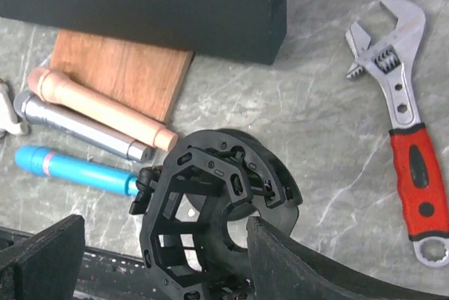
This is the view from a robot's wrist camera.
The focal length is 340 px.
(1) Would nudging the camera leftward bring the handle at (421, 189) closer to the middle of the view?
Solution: no
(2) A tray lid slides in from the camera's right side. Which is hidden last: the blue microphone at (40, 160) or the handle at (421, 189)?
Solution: the blue microphone
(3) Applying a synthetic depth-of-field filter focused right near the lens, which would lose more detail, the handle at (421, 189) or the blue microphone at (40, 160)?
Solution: the blue microphone
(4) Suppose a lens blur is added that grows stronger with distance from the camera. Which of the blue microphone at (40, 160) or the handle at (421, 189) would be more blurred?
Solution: the blue microphone
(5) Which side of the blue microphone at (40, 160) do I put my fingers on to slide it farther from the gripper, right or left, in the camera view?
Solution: right
